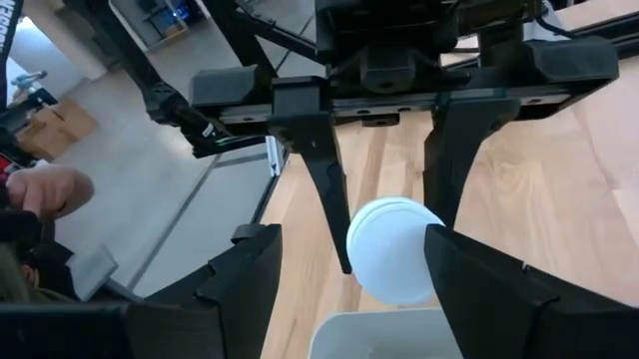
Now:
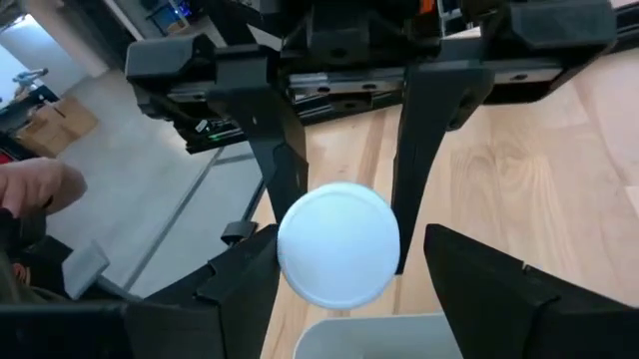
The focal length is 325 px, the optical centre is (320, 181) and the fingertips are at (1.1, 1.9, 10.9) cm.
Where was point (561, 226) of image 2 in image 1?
[553, 226]
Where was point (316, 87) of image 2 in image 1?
[356, 110]
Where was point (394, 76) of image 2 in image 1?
[427, 100]
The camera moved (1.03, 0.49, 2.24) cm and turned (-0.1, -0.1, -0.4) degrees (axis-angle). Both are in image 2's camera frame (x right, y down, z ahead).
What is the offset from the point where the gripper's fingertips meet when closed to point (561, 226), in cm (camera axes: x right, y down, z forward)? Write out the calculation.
In image 1: (553, 226)
Lens distortion: small
With the camera's turn undone = (553, 226) rotated by (0.1, 0.1, 0.4) degrees = (553, 227)
Shift in x = 553 - 561 = -8 px, too small to triangulate
Depth ≈ 27.9 cm
Right of the camera ≈ 21.0 cm
Down from the camera ≈ 4.0 cm
From the fingertips = (right, down, depth) - fingertips = (21.0, 4.0, 27.9) - (1.1, 1.9, 10.9) = (19.9, 2.1, 17.0) cm
Between the fingers? no
